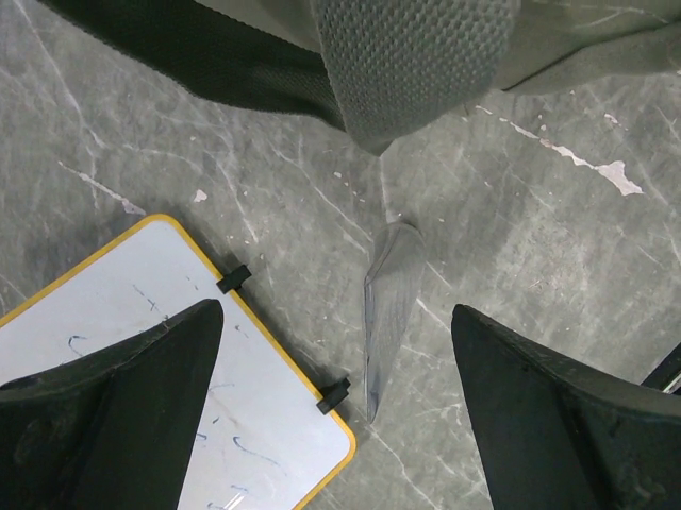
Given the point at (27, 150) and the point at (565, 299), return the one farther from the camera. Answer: point at (27, 150)
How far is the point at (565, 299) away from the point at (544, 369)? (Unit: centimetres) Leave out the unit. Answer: 30.6
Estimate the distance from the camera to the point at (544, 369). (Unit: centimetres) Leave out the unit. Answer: 9.0
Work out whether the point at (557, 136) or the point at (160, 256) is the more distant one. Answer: point at (160, 256)
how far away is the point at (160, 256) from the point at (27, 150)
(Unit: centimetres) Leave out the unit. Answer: 19.6
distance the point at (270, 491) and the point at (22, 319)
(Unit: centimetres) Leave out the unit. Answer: 26.4
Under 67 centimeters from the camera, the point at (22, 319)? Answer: yes
